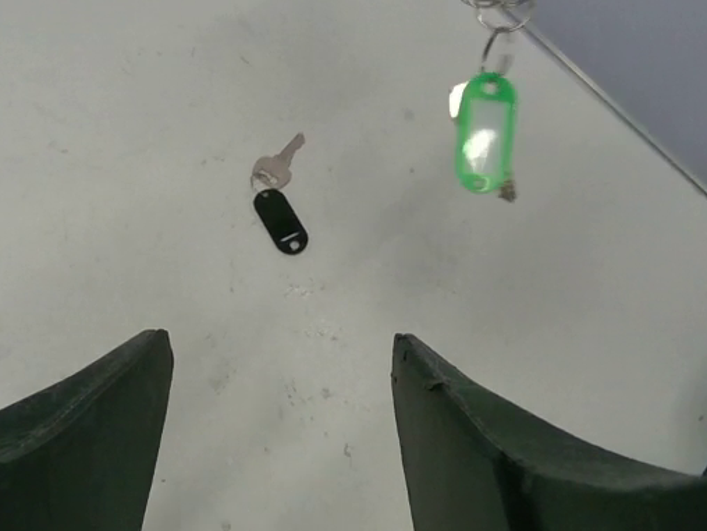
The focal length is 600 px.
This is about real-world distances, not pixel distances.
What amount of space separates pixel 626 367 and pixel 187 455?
0.305 m

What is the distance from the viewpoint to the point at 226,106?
1.368 feet

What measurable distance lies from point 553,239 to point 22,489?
0.443 metres

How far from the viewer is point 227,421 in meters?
0.319

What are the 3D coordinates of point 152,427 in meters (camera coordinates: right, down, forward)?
(-0.044, 0.035, 0.126)

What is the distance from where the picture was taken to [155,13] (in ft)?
1.424

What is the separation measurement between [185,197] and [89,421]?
0.981 feet

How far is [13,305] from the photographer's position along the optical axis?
30.6cm

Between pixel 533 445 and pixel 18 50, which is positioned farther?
pixel 18 50

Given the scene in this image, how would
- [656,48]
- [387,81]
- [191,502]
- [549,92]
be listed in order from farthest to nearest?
[656,48], [549,92], [387,81], [191,502]

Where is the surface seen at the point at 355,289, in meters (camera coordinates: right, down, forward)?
(0.000, 0.015, 0.385)

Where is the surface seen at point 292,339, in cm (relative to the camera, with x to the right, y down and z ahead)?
(-3.7, 4.4, 35.5)

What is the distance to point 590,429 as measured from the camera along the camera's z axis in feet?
1.310

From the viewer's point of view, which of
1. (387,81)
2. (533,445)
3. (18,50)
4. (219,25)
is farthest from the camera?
(387,81)

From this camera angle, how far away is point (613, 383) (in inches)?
16.64

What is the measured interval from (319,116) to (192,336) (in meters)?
0.196

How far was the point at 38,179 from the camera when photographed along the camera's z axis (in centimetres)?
34.3

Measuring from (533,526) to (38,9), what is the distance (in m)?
0.461

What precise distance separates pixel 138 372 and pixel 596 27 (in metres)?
0.618

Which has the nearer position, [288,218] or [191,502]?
[191,502]

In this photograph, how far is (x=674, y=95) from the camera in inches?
23.44

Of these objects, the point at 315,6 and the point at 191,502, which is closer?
the point at 191,502

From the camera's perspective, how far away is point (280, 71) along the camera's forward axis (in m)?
0.449
